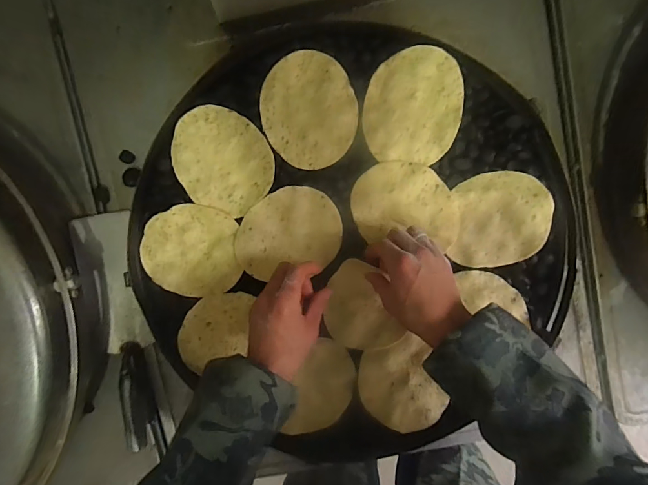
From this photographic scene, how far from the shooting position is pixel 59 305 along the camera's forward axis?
1.477ft

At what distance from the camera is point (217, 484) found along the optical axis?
336 millimetres

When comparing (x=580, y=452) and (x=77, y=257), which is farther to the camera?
(x=77, y=257)

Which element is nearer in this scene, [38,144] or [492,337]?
[492,337]

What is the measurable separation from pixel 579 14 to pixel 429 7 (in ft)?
0.645

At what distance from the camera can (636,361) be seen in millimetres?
536

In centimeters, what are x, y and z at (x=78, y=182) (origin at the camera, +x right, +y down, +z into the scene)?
(-34.6, -8.4, 53.0)

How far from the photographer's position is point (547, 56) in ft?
1.653

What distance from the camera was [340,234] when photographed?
48.2cm

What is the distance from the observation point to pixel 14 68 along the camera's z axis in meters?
0.513

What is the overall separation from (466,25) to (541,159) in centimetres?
20.6

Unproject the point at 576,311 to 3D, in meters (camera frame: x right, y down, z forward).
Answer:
(0.357, 0.098, 0.531)

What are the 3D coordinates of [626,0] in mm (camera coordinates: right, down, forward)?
(392, -313, 487)

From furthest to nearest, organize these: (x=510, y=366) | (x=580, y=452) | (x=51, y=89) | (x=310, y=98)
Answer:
(x=51, y=89), (x=310, y=98), (x=510, y=366), (x=580, y=452)

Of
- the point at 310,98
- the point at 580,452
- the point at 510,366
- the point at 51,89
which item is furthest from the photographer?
the point at 51,89

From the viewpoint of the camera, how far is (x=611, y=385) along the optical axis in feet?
1.780

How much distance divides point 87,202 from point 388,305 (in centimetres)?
43.9

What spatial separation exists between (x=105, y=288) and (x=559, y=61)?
2.291ft

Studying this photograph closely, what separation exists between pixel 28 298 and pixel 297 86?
15.60 inches

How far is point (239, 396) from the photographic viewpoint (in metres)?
0.359

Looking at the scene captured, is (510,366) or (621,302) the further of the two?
(621,302)

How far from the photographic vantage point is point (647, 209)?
0.417 meters

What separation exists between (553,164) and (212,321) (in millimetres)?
475
